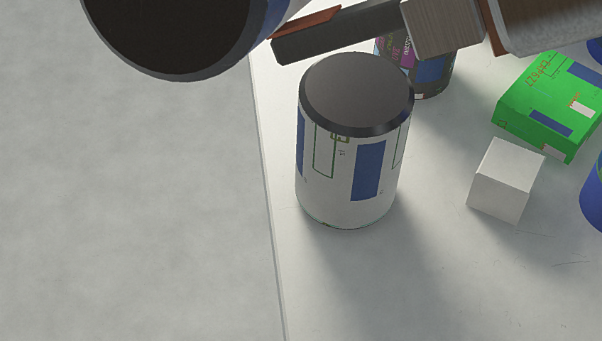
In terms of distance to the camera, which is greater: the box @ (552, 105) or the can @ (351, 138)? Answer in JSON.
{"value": "box"}
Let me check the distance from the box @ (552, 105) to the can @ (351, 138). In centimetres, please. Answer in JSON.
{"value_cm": 21.0}
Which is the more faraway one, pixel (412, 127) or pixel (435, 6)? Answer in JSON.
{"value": "pixel (412, 127)"}
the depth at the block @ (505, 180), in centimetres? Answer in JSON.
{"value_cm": 55.0}
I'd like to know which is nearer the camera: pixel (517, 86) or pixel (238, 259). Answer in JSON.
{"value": "pixel (517, 86)"}
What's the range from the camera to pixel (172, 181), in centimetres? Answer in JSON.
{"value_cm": 144.9}
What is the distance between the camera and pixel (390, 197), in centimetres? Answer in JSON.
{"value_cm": 55.8}
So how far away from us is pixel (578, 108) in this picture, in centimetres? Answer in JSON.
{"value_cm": 61.1}
